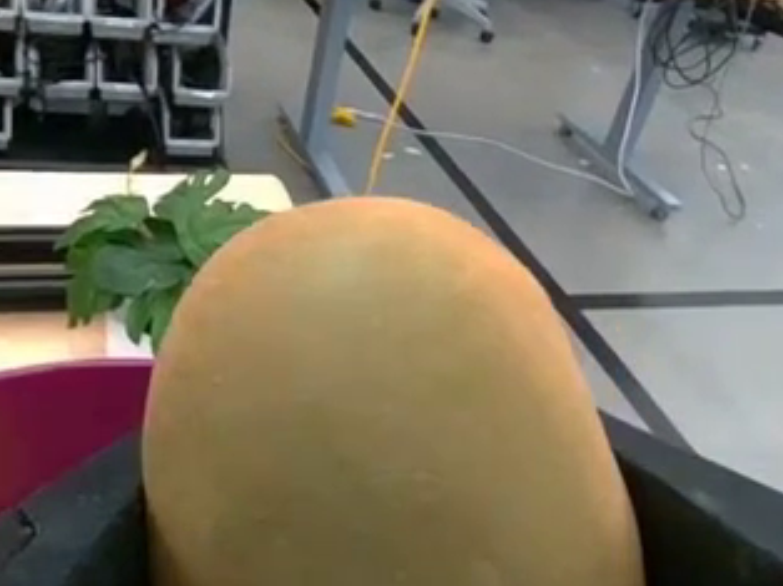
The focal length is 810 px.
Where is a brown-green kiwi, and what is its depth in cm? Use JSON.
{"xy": [380, 470], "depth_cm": 7.3}
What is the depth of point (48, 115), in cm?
212.3
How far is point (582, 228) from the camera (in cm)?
263.0
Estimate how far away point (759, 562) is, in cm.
6.6
